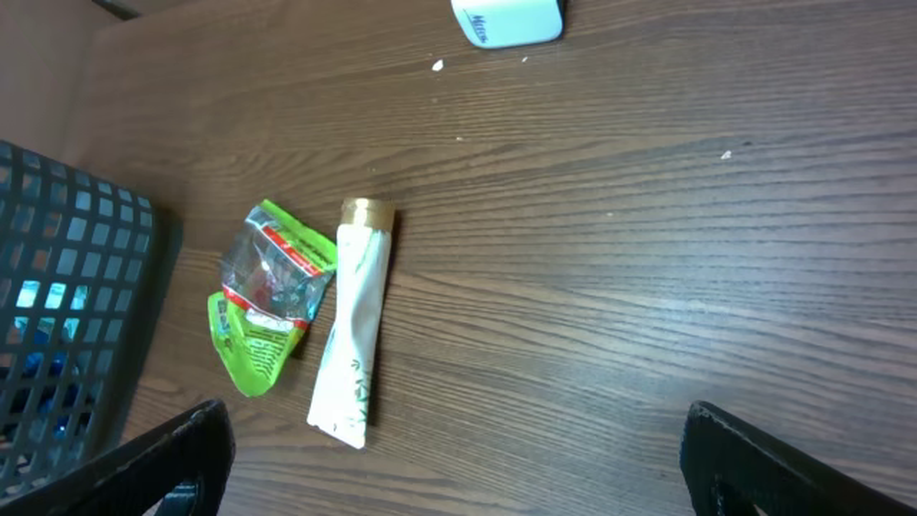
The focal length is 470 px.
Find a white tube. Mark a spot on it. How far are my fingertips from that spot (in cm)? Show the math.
Where the fingertips would meet: at (453, 426), depth ≈ 9.5 cm
White tube: at (338, 409), depth ≈ 40.2 cm
Forward = object depth - fingertip depth = 40.2 - 9.5 = 30.7 cm
Right of the fingertips ≈ -10.0 cm
Down from the fingertips ≈ 9.8 cm
Distance = √(forward² + right² + down²) = √(30.7² + (-10.0)² + 9.8²) = 33.7 cm
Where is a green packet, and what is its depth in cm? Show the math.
Pixel: (278, 264)
Opposite edges: (222, 362), (305, 226)
Apparent size = √((305 - 222)² + (362 - 226)²) = 159 px
Real size ≈ 15.5 cm
Depth = focal length × real size / apparent size = 470 × 15.5 / 159 = 45.8 cm
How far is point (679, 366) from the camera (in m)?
0.31
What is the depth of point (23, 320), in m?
0.49
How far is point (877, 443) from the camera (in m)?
0.26
